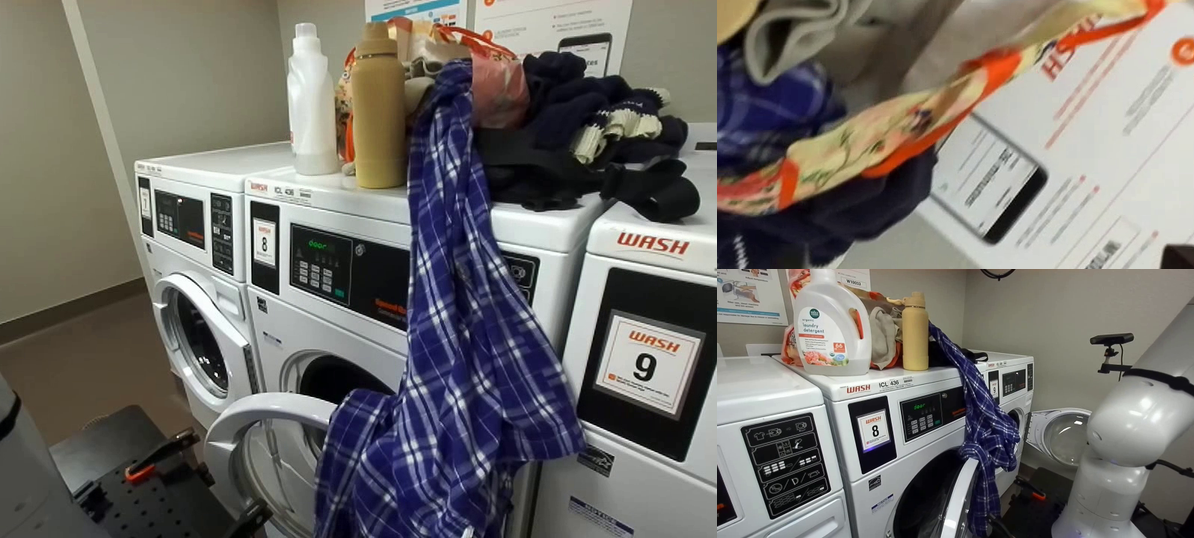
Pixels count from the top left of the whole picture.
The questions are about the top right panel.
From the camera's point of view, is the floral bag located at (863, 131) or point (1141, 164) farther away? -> point (1141, 164)
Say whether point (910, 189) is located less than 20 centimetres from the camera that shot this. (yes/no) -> No.
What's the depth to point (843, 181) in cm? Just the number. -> 44.3
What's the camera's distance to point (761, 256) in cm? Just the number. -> 51.5
